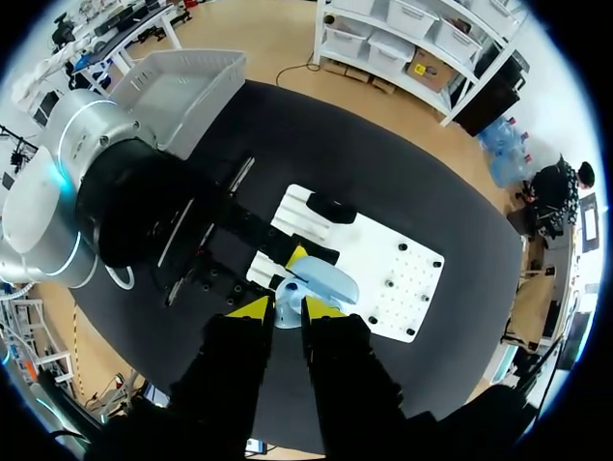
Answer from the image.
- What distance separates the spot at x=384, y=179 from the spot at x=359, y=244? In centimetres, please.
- About 12.2 centimeters.
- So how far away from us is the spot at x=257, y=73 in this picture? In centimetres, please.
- About 120.7 centimeters.
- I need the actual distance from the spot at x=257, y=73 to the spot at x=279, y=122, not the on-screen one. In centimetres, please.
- About 138.8 centimeters.
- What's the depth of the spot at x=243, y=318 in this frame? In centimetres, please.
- About 8.2 centimeters.
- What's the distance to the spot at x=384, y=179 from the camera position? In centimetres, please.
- About 31.9 centimeters.
